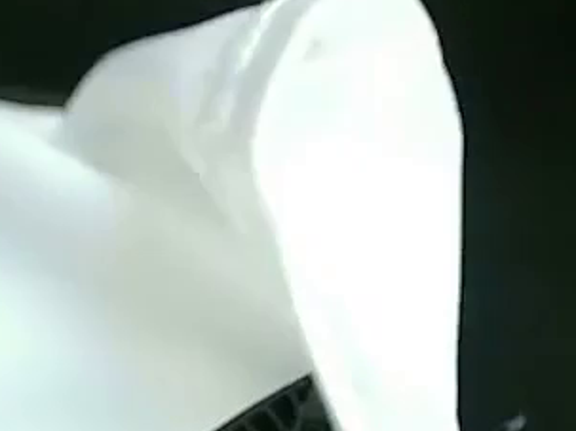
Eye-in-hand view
Prompt: distance camera the spot at (571, 359)
Give it in centimeters.
Response: 27.0 centimetres.

Prompt: Tell me how far into the scene the spot at (459, 356) sits, measured from the camera. Give it in centimeters.
Response: 26.2 centimetres.

Prompt: Let me check the distance from the spot at (459, 356) to the spot at (500, 46). Give it in centimeters.
Response: 12.1 centimetres.

Prompt: The spot at (552, 59) and the spot at (495, 354): which is further from the camera?
Response: The spot at (552, 59).

Prompt: At what distance from the camera does the spot at (128, 4) appear? Give it in centimeters.
Response: 28.4 centimetres.

